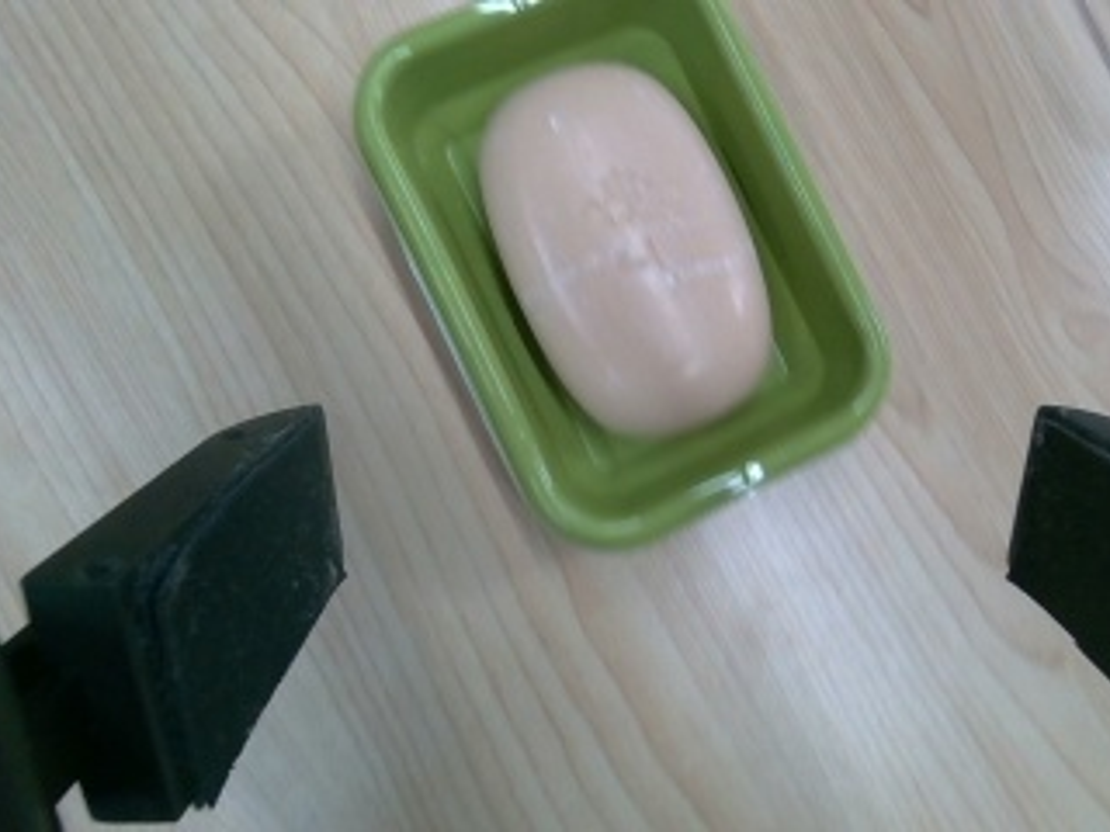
Give me the width of the pale pink soap bar at pixel (626,251), please. (Unit: cm)
Answer: ~5.5 centimetres
I need the length of the pale pink soap bar at pixel (626,251). (Unit: cm)
Answer: ~9.0 centimetres
dist the green soap dish at pixel (615,490) to the pale pink soap bar at pixel (626,251) in cm?
Answer: ~6.0 centimetres
From this vantage point, how far off is the green soap dish at pixel (615,490) in cm?
Answer: ~19.1 centimetres
